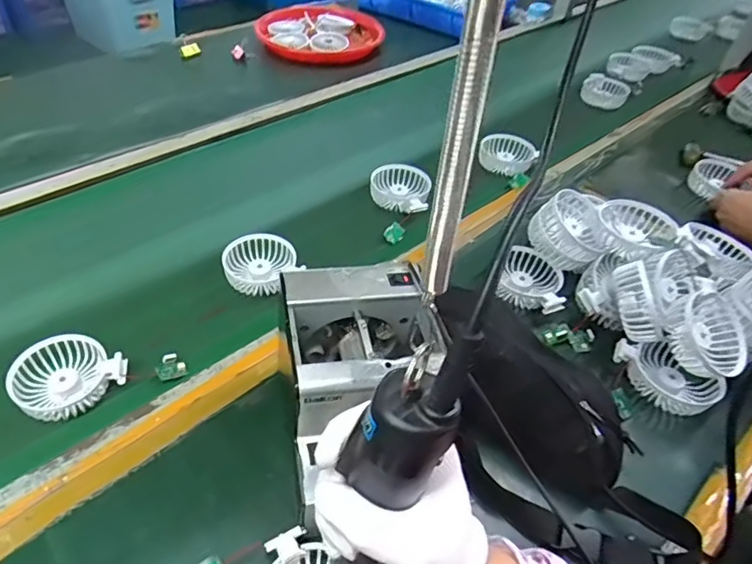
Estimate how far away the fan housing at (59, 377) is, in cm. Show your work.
Edge pixels: (5, 378), (126, 377)
True size: about 12.3 cm
Size in pixels = sqrt((126 - 5)^2 + (378 - 377)^2) = 121 px
Focal length: about 520 px
Depth = focal length * true size / size in pixels = 520 * 12.3 / 121 = 52.9 cm
